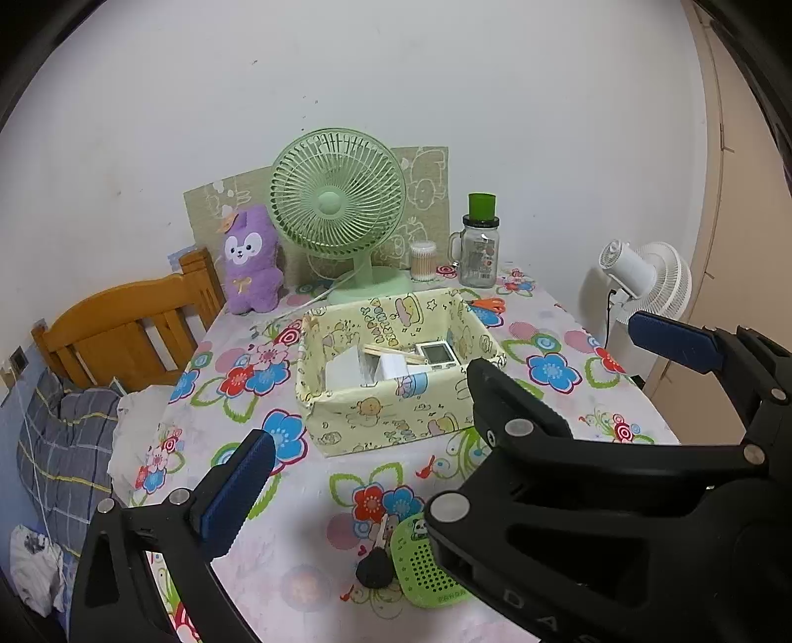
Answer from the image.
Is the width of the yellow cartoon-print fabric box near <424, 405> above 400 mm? no
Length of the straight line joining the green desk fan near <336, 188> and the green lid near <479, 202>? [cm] 26.8 cm
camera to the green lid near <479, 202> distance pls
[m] 0.501 m
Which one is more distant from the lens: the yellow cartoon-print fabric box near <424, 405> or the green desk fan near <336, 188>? the green desk fan
